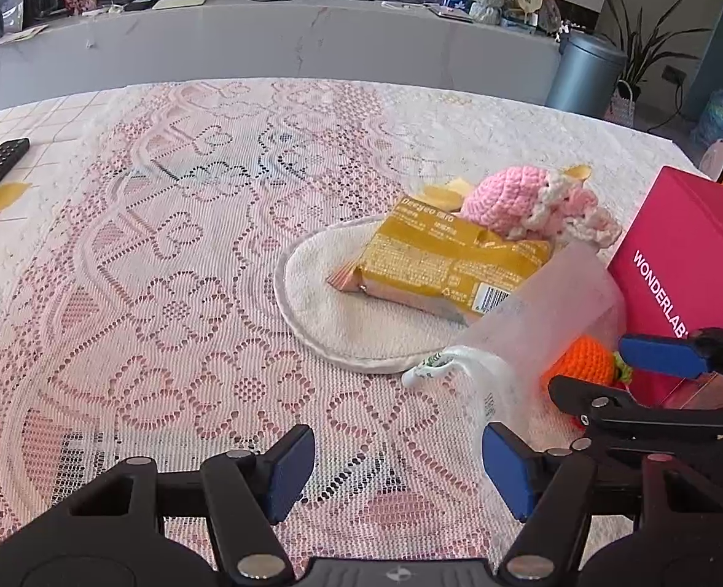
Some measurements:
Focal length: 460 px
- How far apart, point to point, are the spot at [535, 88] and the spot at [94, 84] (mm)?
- 1785 mm
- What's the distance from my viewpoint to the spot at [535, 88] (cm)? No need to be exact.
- 169 cm
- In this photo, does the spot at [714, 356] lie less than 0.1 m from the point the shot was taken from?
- nope
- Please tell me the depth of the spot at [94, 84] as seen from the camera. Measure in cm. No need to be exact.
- 144 cm
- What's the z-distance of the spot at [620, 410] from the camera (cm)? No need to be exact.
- 15 cm
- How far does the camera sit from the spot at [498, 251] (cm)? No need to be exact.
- 26 cm
